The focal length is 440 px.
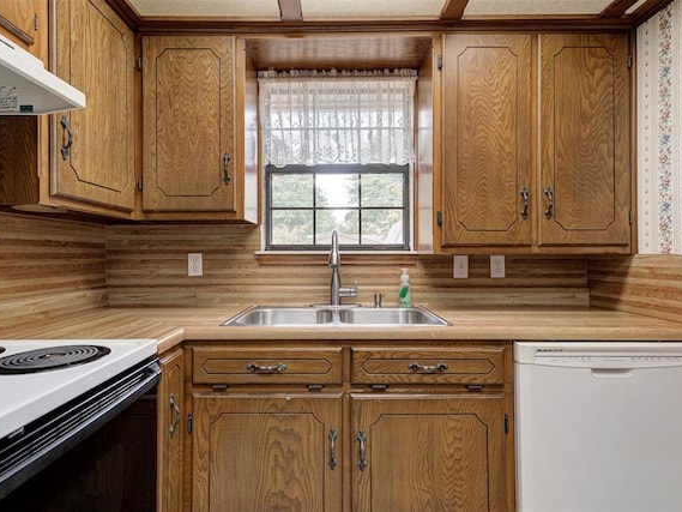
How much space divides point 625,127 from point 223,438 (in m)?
2.07

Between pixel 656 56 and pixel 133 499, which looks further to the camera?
pixel 656 56

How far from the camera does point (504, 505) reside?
5.12 feet

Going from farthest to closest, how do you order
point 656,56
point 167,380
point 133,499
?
point 656,56 → point 167,380 → point 133,499

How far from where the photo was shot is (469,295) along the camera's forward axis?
7.36 feet

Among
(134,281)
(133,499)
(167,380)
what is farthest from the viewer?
(134,281)

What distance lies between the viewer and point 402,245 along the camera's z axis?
2.36 m

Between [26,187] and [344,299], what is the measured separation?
141cm

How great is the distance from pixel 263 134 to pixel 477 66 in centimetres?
109

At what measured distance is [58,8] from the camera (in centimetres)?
133

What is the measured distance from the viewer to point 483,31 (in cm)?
194

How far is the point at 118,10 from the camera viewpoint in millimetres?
1748

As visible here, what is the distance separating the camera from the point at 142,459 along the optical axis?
1210mm

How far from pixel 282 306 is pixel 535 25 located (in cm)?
172

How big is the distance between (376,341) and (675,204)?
1265 mm

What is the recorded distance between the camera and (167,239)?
2236 millimetres

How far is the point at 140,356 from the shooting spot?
47.3 inches

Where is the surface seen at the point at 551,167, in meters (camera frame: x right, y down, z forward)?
(0.91, -0.38, 1.90)

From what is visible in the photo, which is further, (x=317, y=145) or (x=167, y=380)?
(x=317, y=145)

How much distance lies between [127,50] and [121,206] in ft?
2.20

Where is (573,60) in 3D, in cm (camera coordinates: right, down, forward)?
(101, -85, 192)

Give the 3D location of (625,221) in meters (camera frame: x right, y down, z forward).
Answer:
(1.22, -0.15, 1.92)

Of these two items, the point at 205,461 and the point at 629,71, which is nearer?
the point at 205,461
